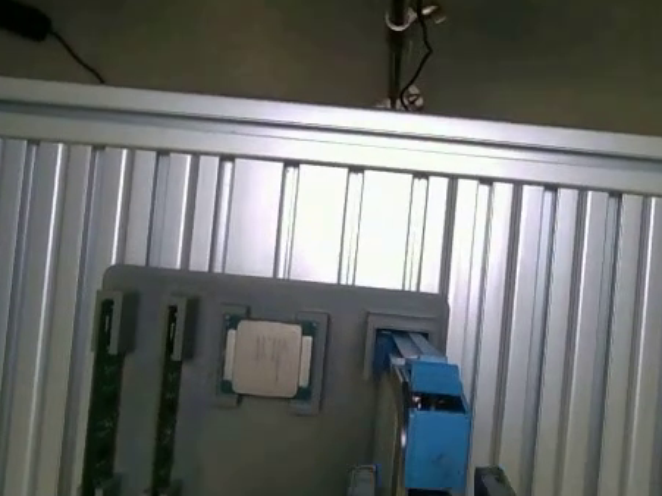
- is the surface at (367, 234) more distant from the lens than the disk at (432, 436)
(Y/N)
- Y
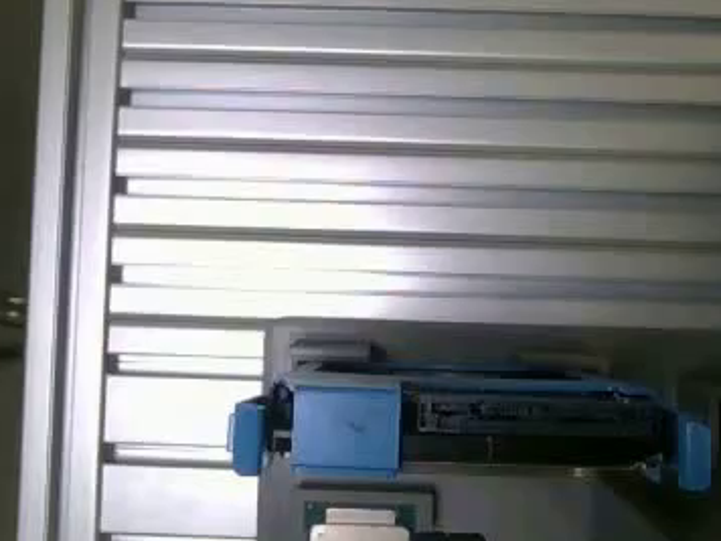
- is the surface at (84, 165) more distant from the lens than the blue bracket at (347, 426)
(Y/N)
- Y
